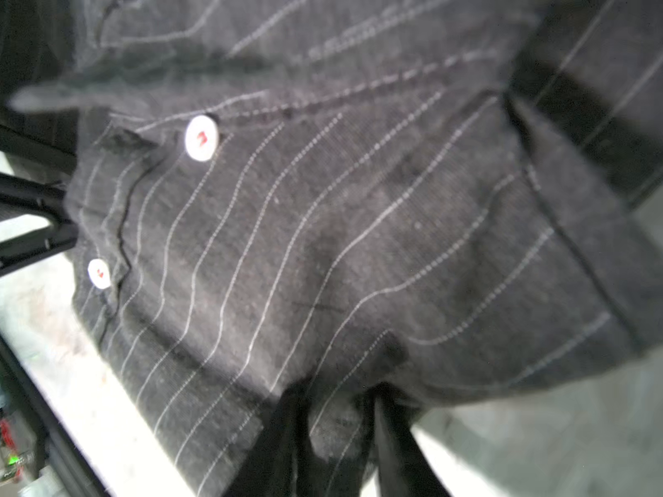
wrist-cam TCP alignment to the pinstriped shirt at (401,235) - right 1.8 centimeters; up 5.9 centimeters
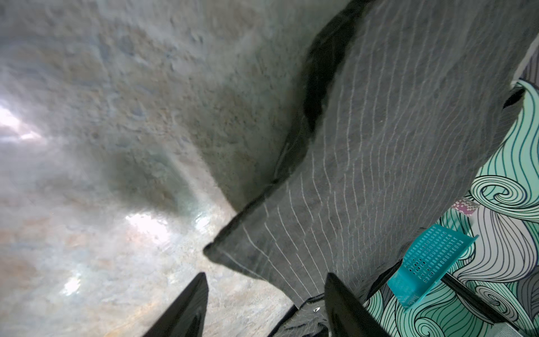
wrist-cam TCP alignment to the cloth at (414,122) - right 13.6 centimeters; up 5.0 centimeters
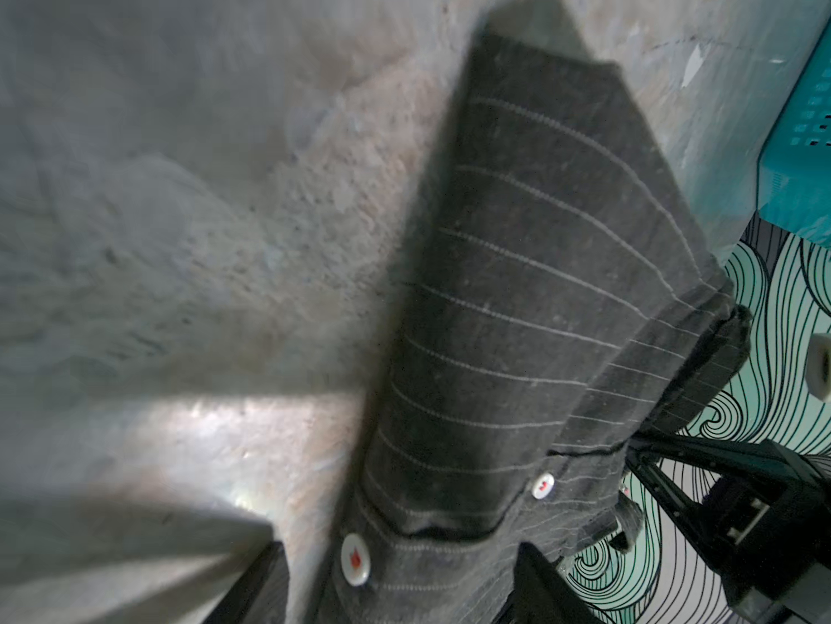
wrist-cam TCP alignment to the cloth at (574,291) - right 3.9 centimeters; up 6.0 centimeters
